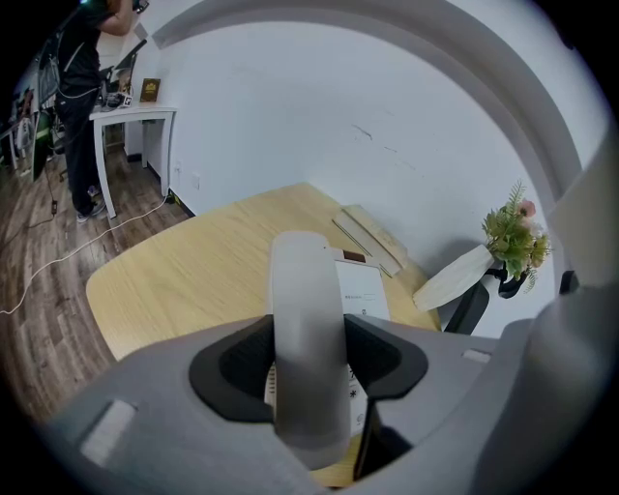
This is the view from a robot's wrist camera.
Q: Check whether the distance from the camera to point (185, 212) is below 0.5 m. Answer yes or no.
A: No
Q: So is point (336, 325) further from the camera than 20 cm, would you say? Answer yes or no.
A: No
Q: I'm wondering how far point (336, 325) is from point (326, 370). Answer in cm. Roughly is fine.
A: Roughly 4 cm
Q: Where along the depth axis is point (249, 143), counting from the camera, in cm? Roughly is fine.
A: Roughly 55 cm
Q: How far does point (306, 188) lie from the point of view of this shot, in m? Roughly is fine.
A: Roughly 0.49 m
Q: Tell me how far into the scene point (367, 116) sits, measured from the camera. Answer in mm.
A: Roughly 360 mm
